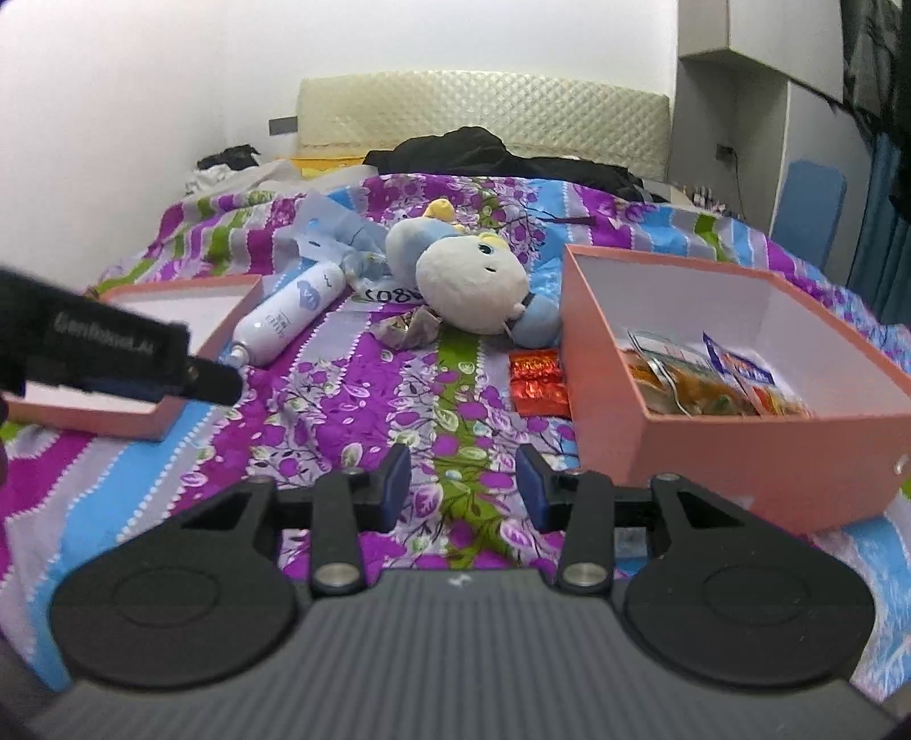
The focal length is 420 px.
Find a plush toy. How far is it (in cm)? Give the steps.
Location: (470, 278)
Endpoints: (443, 319), (506, 244)
Size in the image = sqrt((506 - 443)^2 + (319 - 244)^2) = 98 px
Physical size: about 11.4 cm
Depth = focal length * physical size / size in the image = 420 * 11.4 / 98 = 48.9 cm
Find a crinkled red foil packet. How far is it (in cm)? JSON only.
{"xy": [536, 376], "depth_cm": 42.7}
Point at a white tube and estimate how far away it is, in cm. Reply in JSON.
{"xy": [267, 330], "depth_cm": 43.0}
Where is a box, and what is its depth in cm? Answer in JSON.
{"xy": [811, 466], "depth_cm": 19.3}
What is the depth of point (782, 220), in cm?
145.1
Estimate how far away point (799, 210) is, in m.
1.323
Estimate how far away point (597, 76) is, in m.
1.695
